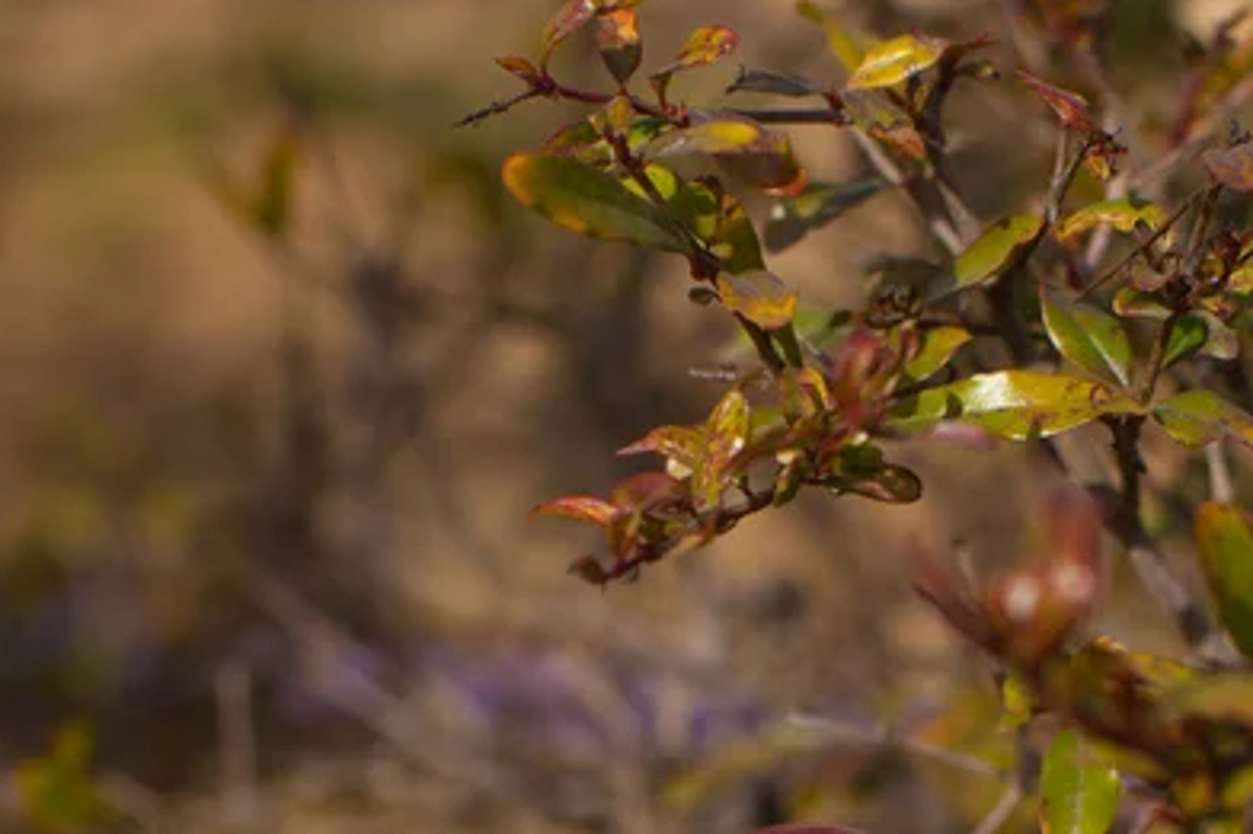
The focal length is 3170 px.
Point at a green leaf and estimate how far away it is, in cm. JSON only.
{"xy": [1011, 404], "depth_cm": 38.1}
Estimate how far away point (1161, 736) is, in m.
0.333
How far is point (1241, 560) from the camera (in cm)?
33.5
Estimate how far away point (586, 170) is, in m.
0.382
